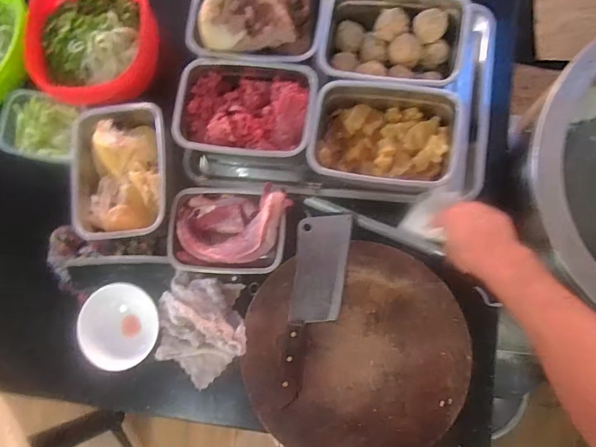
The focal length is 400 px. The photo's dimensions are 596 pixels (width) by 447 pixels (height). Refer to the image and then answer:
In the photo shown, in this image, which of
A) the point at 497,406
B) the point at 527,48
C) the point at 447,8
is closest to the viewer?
the point at 447,8

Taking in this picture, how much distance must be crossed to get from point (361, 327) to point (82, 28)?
2.195ft

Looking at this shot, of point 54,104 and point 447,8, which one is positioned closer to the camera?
point 447,8

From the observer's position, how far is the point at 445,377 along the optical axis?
0.565 metres

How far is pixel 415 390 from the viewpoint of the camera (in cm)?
57.2

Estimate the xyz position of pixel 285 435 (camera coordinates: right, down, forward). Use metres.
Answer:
(-0.019, 0.315, 0.570)

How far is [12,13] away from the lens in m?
0.708

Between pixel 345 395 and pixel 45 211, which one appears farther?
pixel 45 211

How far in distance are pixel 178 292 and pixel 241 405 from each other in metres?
0.212

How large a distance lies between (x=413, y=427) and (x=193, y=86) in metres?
0.618

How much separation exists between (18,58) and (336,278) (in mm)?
643

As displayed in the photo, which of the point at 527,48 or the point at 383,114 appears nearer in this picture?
the point at 383,114

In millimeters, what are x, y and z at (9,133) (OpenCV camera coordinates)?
(-498, -153, 718)

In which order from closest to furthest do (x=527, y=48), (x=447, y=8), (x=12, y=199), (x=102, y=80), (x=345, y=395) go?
(x=345, y=395) → (x=447, y=8) → (x=102, y=80) → (x=12, y=199) → (x=527, y=48)

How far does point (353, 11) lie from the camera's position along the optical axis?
678 mm

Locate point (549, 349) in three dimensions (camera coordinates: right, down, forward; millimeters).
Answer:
(250, 126, 392)

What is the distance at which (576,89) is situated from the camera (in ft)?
1.870

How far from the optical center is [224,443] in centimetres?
122.7

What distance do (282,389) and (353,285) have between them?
0.189m

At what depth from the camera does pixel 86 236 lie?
24.39 inches

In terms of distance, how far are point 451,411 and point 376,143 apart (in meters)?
0.414

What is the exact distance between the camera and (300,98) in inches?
25.02

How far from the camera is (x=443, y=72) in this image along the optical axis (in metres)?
0.664
